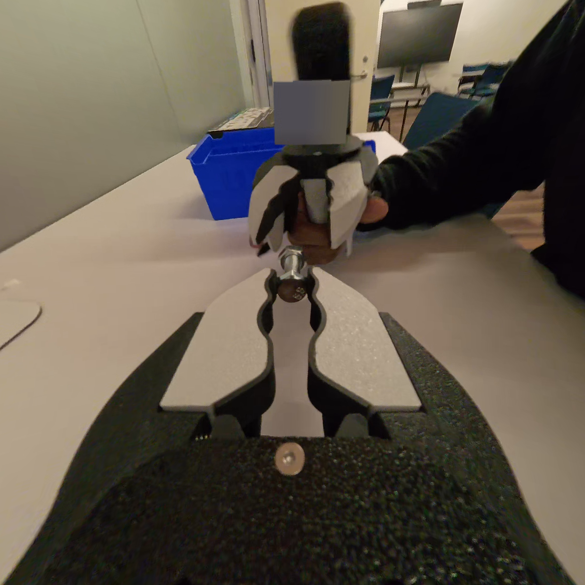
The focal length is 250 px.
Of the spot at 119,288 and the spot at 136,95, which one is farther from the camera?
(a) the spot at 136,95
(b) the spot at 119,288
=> a
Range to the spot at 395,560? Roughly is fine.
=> 4 cm
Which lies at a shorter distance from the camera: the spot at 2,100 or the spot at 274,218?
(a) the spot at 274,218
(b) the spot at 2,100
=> a
